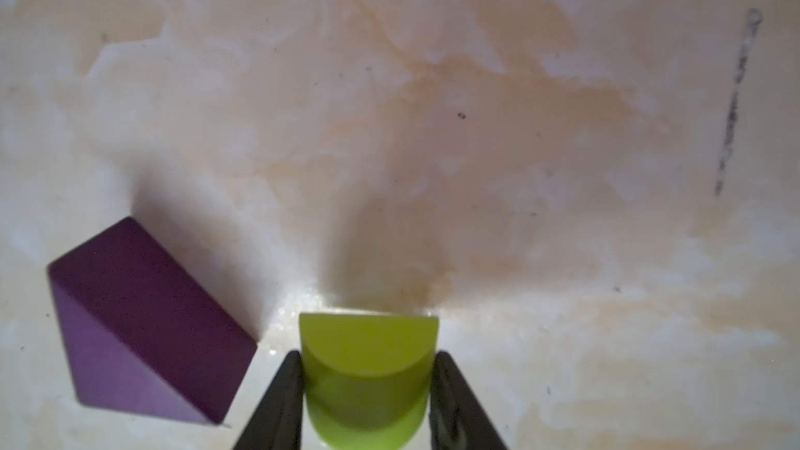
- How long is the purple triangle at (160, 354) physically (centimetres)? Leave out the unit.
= 5.6
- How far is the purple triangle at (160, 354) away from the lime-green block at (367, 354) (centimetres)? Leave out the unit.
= 5.4
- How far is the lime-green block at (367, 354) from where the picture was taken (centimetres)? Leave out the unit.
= 8.0
